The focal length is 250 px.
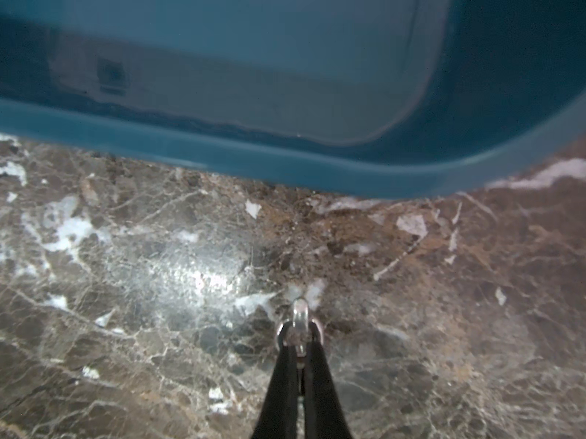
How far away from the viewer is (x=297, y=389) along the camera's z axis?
73 mm

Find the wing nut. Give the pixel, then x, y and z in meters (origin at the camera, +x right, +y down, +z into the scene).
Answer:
[301,309], at (0.004, 0.040, 0.118)

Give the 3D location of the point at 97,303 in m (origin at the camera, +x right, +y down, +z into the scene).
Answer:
(-0.095, 0.038, 0.120)

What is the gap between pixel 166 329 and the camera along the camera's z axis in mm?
121

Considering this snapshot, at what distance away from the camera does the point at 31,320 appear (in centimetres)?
12.2

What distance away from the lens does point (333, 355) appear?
12.1 centimetres

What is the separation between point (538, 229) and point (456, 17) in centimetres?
9.2

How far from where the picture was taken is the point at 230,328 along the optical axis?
120mm

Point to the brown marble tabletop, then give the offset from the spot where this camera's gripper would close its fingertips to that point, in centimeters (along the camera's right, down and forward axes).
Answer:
(136, 267), offset (-7.5, -3.0, 2.2)

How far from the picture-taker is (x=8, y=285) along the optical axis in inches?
4.73

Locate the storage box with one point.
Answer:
(287, 168)

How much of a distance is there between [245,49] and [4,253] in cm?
14.4

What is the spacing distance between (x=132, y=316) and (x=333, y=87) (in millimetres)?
136

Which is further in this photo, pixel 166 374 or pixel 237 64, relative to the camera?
pixel 166 374

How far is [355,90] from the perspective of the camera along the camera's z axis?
0.100 metres

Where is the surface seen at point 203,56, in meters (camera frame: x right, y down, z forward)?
(-0.036, -0.062, 0.100)

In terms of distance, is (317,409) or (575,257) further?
(575,257)

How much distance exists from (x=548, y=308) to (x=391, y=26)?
0.453ft

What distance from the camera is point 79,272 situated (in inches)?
4.66

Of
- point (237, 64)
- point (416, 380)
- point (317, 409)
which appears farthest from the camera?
point (416, 380)
